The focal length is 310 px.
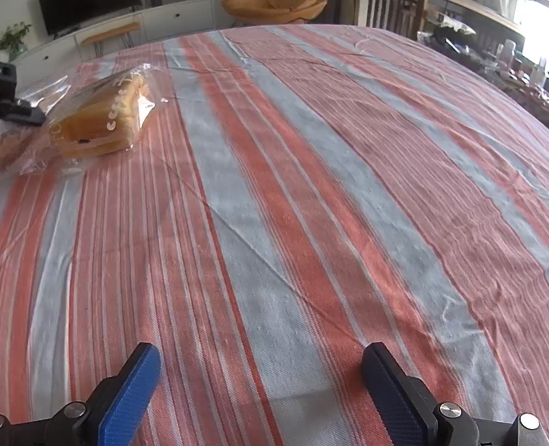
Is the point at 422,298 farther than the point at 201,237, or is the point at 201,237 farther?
the point at 201,237

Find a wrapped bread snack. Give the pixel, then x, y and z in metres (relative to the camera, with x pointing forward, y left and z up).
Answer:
(102,121), at (0.177, 0.114, 0.073)

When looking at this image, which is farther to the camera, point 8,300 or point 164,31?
point 164,31

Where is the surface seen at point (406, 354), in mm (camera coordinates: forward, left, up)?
(112, -57, -53)

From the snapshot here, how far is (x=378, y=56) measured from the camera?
39.7 cm

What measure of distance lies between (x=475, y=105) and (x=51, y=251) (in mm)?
451

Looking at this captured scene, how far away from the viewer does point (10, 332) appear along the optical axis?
10.9 centimetres

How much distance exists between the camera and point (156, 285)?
133 millimetres

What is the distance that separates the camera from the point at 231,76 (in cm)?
30.7

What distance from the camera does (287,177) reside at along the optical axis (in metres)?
0.19

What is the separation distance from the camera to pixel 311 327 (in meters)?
0.12

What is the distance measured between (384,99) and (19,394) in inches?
14.17

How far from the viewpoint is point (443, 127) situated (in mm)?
250

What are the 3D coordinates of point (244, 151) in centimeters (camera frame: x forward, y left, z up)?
(20.5, 2.0, 4.9)

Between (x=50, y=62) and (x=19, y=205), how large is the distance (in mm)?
2729

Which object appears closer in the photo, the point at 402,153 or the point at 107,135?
the point at 107,135

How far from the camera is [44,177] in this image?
19.7 centimetres

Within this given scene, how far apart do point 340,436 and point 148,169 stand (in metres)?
0.19
